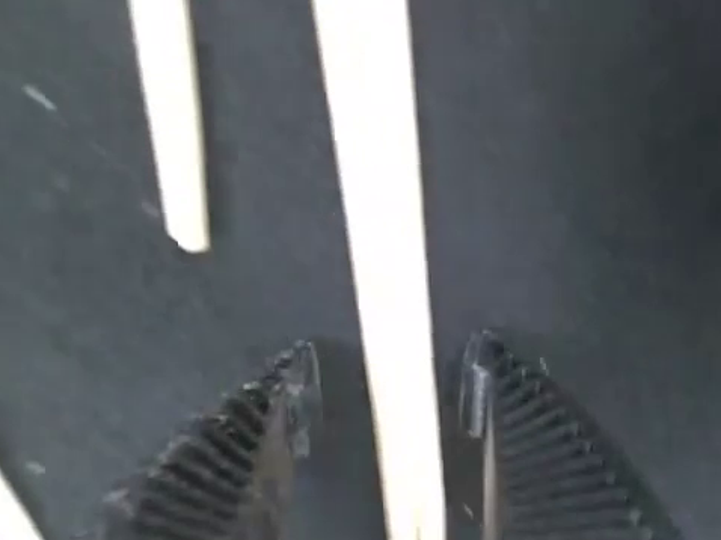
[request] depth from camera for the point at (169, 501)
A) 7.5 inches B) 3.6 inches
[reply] B
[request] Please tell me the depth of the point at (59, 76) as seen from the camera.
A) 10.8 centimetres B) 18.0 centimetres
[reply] A
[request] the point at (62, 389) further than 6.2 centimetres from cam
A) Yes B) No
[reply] A
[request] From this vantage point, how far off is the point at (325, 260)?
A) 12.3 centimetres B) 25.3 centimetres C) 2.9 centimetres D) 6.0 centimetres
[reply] A
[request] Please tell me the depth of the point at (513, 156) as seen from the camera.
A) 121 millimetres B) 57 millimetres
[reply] A
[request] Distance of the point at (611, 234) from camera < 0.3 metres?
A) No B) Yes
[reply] B
